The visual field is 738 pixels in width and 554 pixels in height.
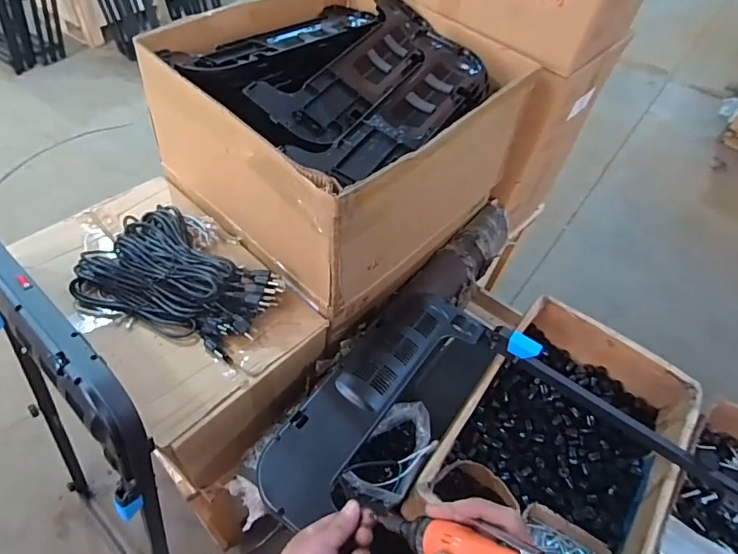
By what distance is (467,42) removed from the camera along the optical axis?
3.412 ft

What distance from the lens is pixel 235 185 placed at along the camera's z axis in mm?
836

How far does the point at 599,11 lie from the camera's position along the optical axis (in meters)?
0.893

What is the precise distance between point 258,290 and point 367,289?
20.0cm

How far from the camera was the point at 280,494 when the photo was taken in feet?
2.188

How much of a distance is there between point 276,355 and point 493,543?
0.482 metres

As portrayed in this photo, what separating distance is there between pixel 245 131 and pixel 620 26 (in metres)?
0.831

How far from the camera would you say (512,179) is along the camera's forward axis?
3.805ft

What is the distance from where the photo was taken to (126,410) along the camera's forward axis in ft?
1.963

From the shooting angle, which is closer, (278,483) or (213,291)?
(278,483)

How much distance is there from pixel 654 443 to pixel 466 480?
1.052 ft

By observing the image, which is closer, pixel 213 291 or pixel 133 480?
pixel 133 480

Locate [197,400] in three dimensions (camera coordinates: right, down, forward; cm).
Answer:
(-27.2, 19.6, 72.8)

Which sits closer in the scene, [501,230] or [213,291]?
[213,291]

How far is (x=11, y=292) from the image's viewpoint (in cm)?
66.0

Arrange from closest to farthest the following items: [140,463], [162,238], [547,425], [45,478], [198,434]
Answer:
[140,463]
[198,434]
[162,238]
[547,425]
[45,478]

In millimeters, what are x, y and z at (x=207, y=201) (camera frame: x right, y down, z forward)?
(-332, -154, 966)

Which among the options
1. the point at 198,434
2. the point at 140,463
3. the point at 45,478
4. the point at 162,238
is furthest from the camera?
the point at 45,478

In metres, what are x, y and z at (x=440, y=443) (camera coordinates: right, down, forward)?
(0.123, 0.288, 0.816)

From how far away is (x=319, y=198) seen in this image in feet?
2.165

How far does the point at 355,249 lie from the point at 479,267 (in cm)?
42.3

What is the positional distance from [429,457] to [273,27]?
929 millimetres

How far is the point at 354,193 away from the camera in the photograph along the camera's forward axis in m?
0.657
